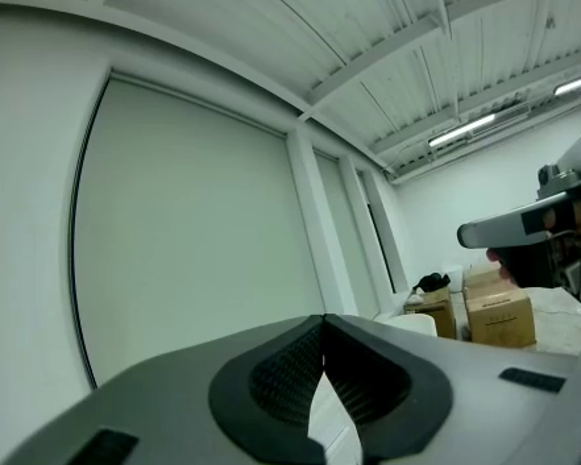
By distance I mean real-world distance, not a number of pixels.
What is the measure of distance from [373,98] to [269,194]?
1.64m

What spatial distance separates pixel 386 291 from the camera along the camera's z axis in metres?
2.14

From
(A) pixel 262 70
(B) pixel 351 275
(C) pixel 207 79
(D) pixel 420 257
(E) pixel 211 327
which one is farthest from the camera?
(D) pixel 420 257

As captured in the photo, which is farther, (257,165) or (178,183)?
(257,165)

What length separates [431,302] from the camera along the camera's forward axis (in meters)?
1.59

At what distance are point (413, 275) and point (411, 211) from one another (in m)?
1.54

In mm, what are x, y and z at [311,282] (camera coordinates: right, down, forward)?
(159, 393, 1525)

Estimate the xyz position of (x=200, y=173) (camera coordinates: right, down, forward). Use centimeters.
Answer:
(-52.8, -33.8, 110.8)

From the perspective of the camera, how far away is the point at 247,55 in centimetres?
113.8

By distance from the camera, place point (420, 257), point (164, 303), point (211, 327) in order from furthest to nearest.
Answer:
point (420, 257) > point (211, 327) > point (164, 303)

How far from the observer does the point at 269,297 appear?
1.22m

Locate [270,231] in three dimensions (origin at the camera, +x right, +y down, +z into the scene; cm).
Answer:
(-13.7, -0.9, 138.2)

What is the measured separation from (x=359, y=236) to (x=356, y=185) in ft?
2.13

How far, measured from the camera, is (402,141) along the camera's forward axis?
2503mm

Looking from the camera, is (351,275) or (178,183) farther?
(351,275)

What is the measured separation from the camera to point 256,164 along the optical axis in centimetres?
145.5

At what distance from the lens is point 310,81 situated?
1.51 meters

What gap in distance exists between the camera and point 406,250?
3151 millimetres

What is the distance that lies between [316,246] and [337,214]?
665 mm

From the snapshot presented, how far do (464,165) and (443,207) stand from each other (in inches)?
40.60

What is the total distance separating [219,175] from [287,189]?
60.9cm

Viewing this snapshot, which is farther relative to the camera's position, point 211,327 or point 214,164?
point 214,164

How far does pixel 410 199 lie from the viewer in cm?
382.1
